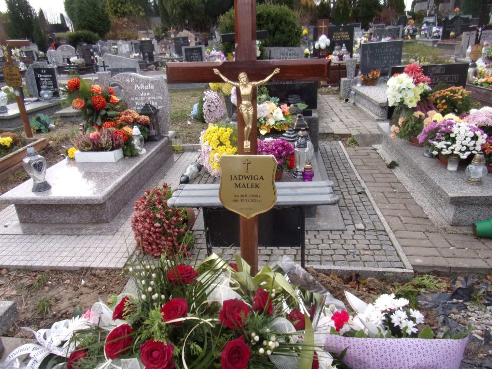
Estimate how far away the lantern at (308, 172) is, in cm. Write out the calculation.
Opposite edges: (308, 164), (308, 181)
Actual span ≈ 12.9 cm
Span in the image = 181 - 164 = 17 px
Focal length ≈ 340 px
Distance from the camera = focal length × actual span / span in the image = 340 × 12.9 / 17 = 258.0 cm
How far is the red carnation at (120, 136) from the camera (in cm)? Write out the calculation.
Opposite edges: (114, 129), (126, 140)
Actual span ≈ 16.5 cm
Span in the image = √((126 - 114)² + (140 - 129)²) = 16 px
Distance from the camera = focal length × actual span / span in the image = 340 × 16.5 / 16 = 350.6 cm
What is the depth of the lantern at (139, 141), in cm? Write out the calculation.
Opposite edges: (135, 124), (141, 154)
Actual span ≈ 29.5 cm
Span in the image = √((141 - 135)² + (154 - 124)²) = 31 px
Distance from the camera = focal length × actual span / span in the image = 340 × 29.5 / 31 = 323.5 cm
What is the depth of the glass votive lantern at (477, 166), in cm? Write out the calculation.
Opposite edges: (483, 153), (468, 183)
Actual span ≈ 22.7 cm
Span in the image = √((483 - 468)² + (183 - 153)²) = 34 px
Distance from the camera = focal length × actual span / span in the image = 340 × 22.7 / 34 = 227.0 cm
